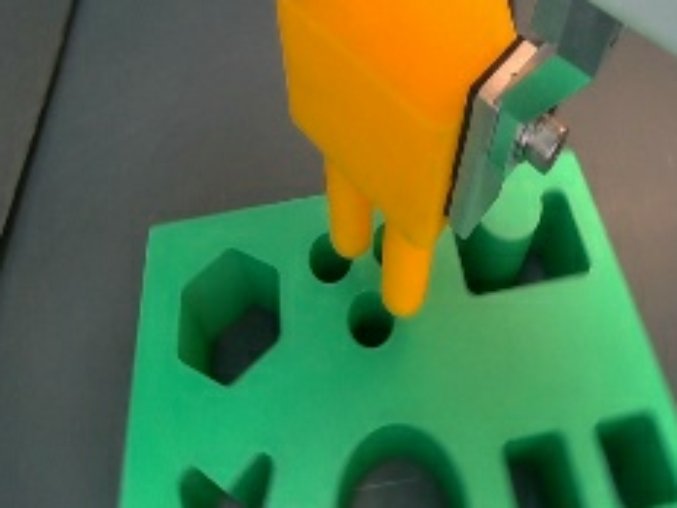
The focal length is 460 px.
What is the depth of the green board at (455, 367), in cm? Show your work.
True size ≈ 23.1 cm
Endpoints: (135, 367), (658, 367)
Apparent size = 658 - 135 = 523 px
Depth = focal length × true size / apparent size = 460 × 23.1 / 523 = 20.3 cm
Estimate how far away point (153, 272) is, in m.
0.228
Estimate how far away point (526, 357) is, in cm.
20.1
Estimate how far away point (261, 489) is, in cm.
20.9
